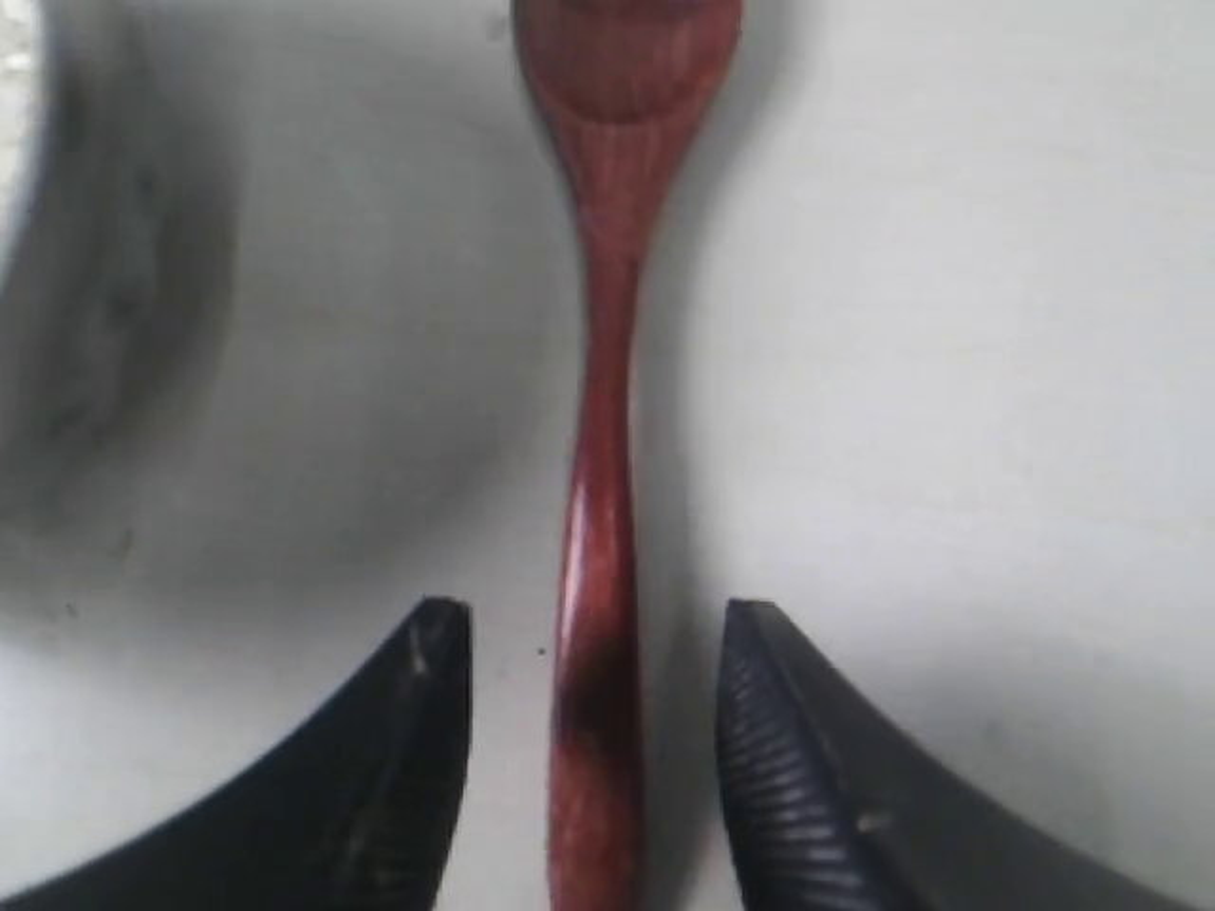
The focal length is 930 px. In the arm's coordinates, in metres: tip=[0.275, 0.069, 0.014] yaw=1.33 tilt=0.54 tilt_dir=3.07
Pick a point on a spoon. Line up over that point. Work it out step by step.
Spoon: pixel (621, 74)
Where the gripper would land: (612, 651)
Offset right in the image ≈ -0.001 m
Offset up in the image ≈ 0.095 m
Image right, in the arm's axes = (cos(yaw), sin(yaw)) = (cos(1.33), sin(1.33)) = (0.238, 0.971)
Image up, in the arm's axes = (-sin(yaw), cos(yaw)) = (-0.971, 0.238)
Move = offset right · image right + offset up · image up = -0.001 · (0.238, 0.971) + 0.095 · (-0.971, 0.238) = (-0.092, 0.022) m
New position = tip + move = (0.275, 0.069) + (-0.092, 0.022) = (0.183, 0.091) m
Distance to move = √((-0.092)² + 0.022²) = 0.095 m
Lined up to begin with (within 0.02 m)? 0.095 ≥ 0.02, so no
